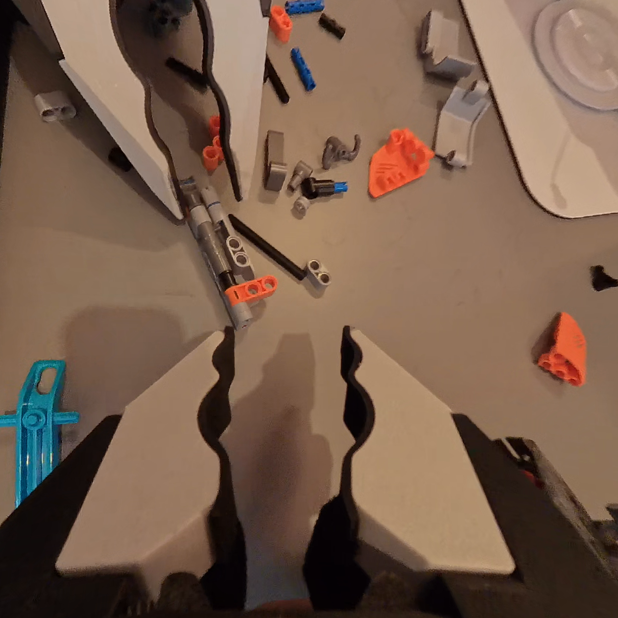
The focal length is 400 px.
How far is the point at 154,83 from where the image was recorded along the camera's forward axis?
8.55 inches

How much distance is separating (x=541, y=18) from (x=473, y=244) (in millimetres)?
180

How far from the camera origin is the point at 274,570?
155 millimetres

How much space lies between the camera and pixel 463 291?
0.232 meters

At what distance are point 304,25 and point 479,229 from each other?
0.155 m

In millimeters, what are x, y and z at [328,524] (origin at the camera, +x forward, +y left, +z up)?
(167, -9, -98)

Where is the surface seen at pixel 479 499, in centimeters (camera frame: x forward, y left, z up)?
(7.0, -3.1, -3.5)

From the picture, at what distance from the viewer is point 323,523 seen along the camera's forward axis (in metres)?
0.167

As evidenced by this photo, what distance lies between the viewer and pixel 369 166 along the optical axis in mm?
240

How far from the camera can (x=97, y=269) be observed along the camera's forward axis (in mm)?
177

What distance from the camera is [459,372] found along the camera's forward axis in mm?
214

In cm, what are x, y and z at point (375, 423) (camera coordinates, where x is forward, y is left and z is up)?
(8.8, -1.5, -2.7)

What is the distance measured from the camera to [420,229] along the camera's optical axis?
23.7 cm

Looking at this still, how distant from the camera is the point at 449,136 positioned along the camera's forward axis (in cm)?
26.2

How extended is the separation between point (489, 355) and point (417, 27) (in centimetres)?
21.2
